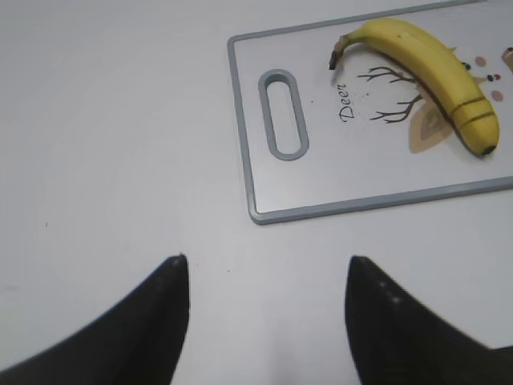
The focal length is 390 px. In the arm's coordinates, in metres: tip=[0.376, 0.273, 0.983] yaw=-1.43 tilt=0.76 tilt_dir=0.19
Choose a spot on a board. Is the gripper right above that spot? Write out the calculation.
Board: at (321, 180)
Spot straight below the gripper: (273, 325)
Offset right in the picture ≈ 0.045 m
Offset up in the picture ≈ 0.126 m
Picture right, in the arm's axes = (cos(yaw), sin(yaw)) = (cos(-1.43), sin(-1.43)) = (0.140, -0.990)
Picture up, in the arm's axes = (-sin(yaw), cos(yaw)) = (0.990, 0.140)
Move = offset right × picture right + offset up × picture up = 0.045 × (0.140, -0.990) + 0.126 × (0.990, 0.140) = (0.131, -0.027) m
New position = tip + move = (0.376, 0.273) + (0.131, -0.027) = (0.507, 0.246) m
Length of the move = √(0.131² + (-0.027)²) = 0.134 m
Lined up (within 0.02 m)? 0.134 ≥ 0.02, so no
